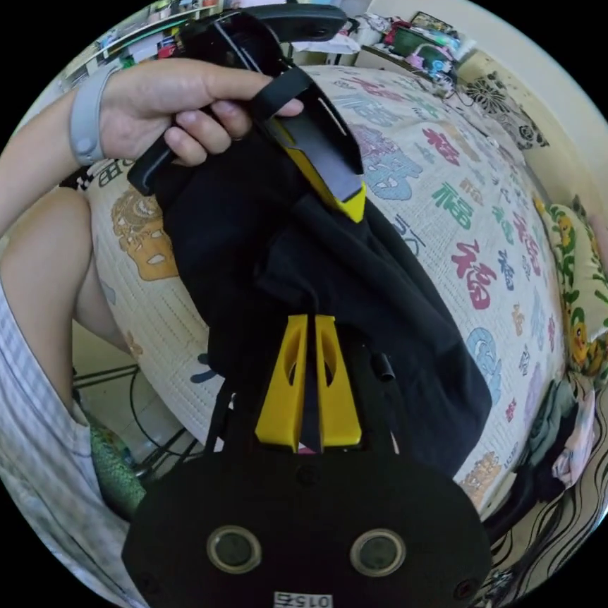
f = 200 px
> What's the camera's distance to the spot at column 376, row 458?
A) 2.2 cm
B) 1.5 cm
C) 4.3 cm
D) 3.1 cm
C) 4.3 cm
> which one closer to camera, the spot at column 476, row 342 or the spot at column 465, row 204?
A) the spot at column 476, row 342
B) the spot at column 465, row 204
A) the spot at column 476, row 342
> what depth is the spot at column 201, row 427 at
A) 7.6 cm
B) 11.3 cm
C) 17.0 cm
C) 17.0 cm
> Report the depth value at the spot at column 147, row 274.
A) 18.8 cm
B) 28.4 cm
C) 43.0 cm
A) 18.8 cm
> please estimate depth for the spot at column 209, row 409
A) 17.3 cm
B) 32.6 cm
A) 17.3 cm
